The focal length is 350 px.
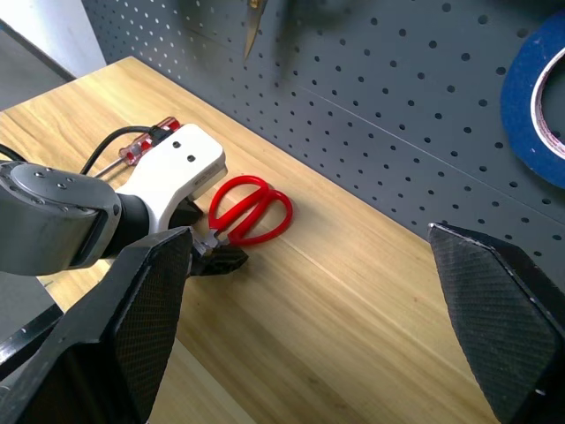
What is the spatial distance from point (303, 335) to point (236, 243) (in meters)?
0.12

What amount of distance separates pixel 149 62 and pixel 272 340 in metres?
0.51

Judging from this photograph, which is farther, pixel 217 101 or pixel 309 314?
pixel 217 101

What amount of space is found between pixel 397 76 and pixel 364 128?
73mm

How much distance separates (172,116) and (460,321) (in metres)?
0.47

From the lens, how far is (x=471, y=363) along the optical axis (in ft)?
0.27

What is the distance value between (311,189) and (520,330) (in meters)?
0.34

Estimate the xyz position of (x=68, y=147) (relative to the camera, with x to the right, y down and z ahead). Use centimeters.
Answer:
(-27.0, -8.0, 44.8)

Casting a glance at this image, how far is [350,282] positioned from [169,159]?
0.660 ft

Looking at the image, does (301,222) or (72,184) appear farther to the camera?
(301,222)

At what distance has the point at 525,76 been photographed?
0.22 m

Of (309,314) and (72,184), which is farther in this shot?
(309,314)

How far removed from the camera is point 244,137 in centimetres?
46.3

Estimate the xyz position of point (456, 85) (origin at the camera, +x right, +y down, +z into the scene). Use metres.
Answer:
(0.138, -0.094, 0.262)

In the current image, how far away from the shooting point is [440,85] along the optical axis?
0.889 feet

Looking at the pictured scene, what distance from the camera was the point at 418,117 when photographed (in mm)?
303

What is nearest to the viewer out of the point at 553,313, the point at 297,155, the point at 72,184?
the point at 553,313

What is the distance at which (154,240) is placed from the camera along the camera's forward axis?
86 mm

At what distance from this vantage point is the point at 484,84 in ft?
0.81

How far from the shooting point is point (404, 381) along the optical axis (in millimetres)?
281

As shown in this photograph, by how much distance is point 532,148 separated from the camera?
24.4cm

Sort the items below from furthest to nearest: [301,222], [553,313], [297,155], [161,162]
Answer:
[297,155], [301,222], [161,162], [553,313]

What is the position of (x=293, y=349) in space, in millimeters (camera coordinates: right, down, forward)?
(15, 121, 297)
